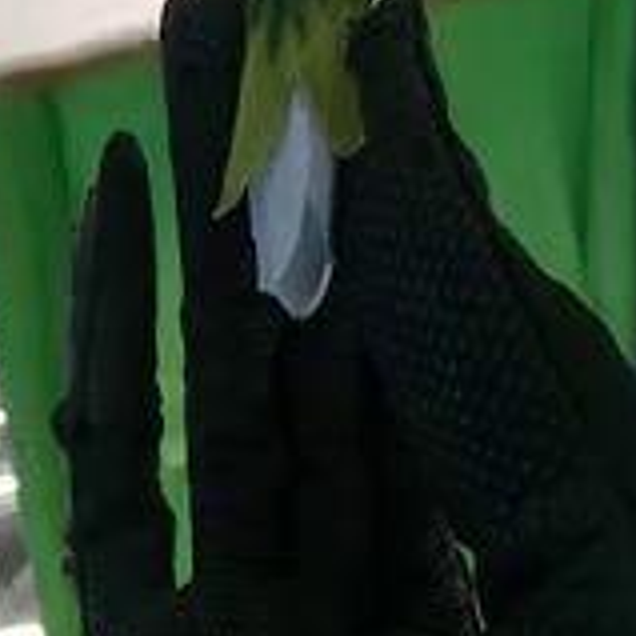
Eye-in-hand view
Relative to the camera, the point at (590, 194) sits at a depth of 1.26 meters.
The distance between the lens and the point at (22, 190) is 1.03 meters.
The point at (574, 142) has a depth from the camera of 1.24 meters.
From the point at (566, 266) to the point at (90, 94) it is 1.25 meters.
